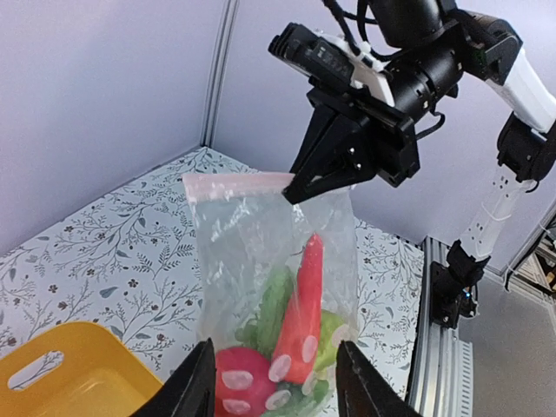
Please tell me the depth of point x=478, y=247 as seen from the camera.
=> 18.1 inches from the camera.
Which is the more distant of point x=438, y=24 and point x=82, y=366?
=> My answer is point x=82, y=366.
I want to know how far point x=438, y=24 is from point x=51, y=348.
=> About 19.0 inches, straight-line.
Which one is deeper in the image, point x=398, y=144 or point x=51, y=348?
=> My answer is point x=51, y=348.
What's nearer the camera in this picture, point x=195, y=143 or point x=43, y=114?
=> It's point x=43, y=114.
